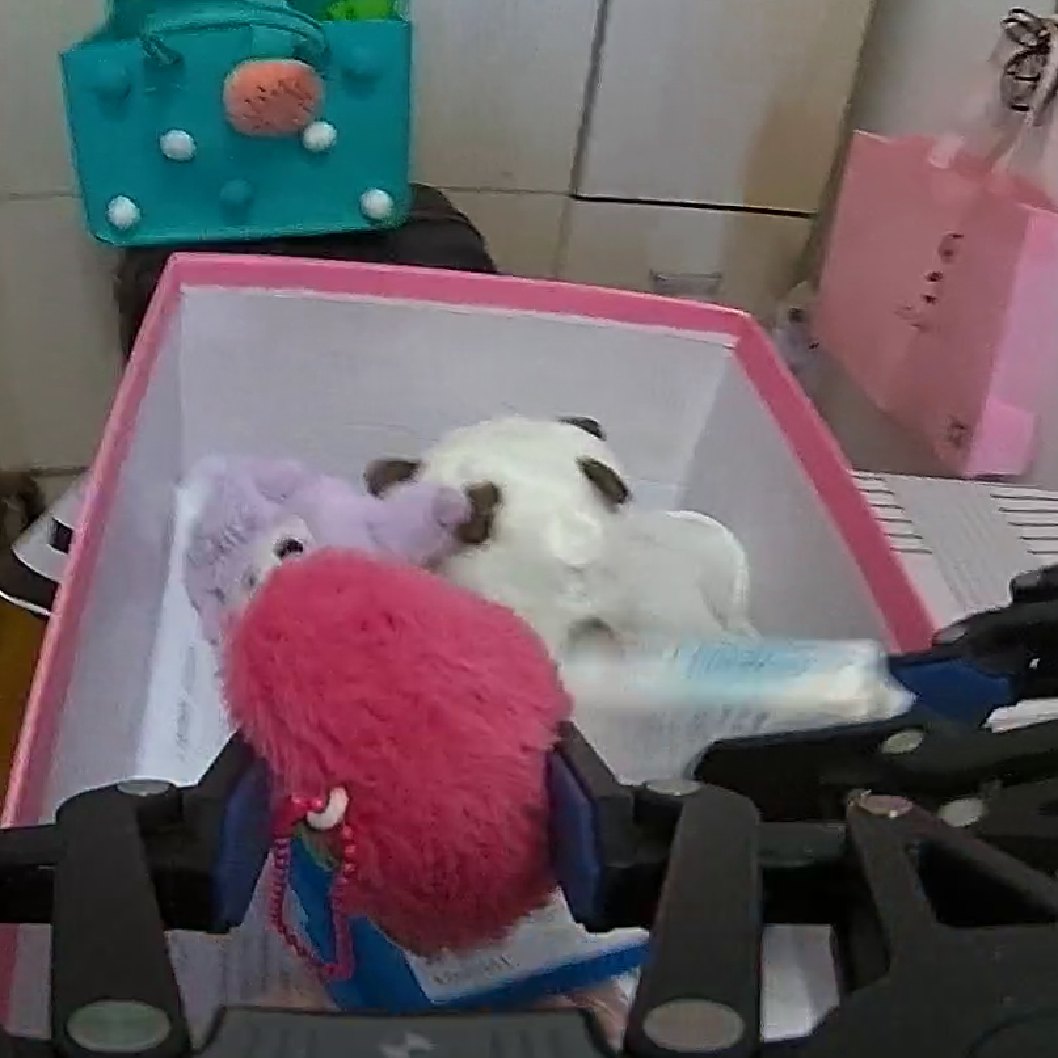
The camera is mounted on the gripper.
Question: Ignoring left and right, is the teal tote bag at (215,116) up or down from the fuzzy pink plush ball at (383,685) in the picture?
Answer: Up.

Question: Looking at the picture, would you say the fuzzy pink plush ball is left or right of the teal tote bag at (215,116)?
Answer: Right.

Question: The teal tote bag at (215,116) is the target. Does the fuzzy pink plush ball need to go farther from the camera or closer to it to reach it? Answer with one word.
Answer: Farther.

Question: Is the 65 millimeters opening of the gripper wide enough for the fuzzy pink plush ball? (yes/no)
Answer: Yes.

Question: in the photo, does the teal tote bag at (215,116) have to go down or up to get to the lilac plush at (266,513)?
Answer: Down.

